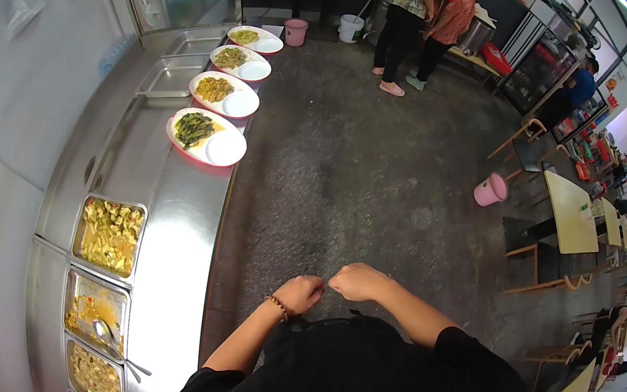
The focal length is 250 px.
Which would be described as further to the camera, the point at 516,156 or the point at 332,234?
the point at 516,156

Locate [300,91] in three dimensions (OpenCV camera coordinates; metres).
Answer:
(-0.107, -0.896, 1.978)

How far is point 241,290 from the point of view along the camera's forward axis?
4.358ft

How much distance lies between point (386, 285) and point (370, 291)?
32 millimetres

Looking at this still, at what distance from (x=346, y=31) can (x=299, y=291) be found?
274.3 centimetres

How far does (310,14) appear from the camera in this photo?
6.904 feet

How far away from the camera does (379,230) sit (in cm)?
159.9

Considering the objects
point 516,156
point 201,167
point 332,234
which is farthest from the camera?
point 516,156

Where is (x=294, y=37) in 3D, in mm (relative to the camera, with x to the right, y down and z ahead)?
(-178, -1567, 2055)

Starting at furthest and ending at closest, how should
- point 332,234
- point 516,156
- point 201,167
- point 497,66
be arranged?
point 497,66, point 516,156, point 332,234, point 201,167

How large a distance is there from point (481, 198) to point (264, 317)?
196.5 centimetres

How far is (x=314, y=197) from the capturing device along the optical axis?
1615 millimetres

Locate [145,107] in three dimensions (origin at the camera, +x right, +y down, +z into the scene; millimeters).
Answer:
(-770, -420, 890)

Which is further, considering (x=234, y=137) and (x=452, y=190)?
(x=452, y=190)

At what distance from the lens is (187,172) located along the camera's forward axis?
0.724m

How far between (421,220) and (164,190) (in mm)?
1605

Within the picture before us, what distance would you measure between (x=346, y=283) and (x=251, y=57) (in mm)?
1001

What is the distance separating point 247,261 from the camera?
141.1cm

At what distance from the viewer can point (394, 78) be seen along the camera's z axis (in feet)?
6.674

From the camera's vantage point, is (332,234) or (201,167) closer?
(201,167)

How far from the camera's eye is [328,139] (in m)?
1.808

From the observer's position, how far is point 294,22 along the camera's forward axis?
2.016m

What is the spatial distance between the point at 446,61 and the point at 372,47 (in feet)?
3.057
